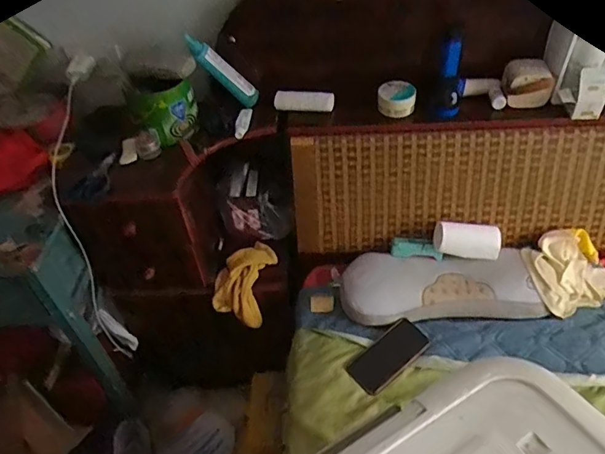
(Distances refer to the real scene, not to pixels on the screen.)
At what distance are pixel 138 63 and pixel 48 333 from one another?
0.593m

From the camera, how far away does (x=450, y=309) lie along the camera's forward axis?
1.016 metres

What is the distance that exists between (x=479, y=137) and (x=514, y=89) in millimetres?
115

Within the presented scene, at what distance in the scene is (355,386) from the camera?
3.028 feet

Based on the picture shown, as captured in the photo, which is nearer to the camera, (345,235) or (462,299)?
(462,299)

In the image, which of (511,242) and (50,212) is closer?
(50,212)

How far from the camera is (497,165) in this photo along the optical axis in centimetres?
104.5

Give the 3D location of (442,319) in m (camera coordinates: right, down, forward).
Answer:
(0.291, 0.191, 1.010)

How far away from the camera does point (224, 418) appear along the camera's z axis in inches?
52.24

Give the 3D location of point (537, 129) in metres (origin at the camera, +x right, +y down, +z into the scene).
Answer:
(0.485, -0.201, 1.009)

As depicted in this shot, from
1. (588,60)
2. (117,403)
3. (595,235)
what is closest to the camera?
(588,60)

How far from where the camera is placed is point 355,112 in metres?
1.107

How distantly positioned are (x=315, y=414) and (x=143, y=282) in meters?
0.506

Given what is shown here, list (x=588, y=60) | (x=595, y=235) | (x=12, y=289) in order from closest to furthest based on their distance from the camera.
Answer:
(x=12, y=289)
(x=588, y=60)
(x=595, y=235)

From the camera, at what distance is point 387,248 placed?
1142 millimetres

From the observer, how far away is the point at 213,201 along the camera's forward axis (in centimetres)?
113.3

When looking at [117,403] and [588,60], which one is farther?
[117,403]

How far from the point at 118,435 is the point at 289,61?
97.3cm

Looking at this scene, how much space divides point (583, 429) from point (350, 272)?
609 mm

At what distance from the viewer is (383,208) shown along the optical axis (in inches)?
43.61

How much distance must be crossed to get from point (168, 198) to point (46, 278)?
26.7cm

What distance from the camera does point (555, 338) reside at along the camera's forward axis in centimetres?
96.4

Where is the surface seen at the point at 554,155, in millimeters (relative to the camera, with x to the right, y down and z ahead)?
(531, -151, 1028)
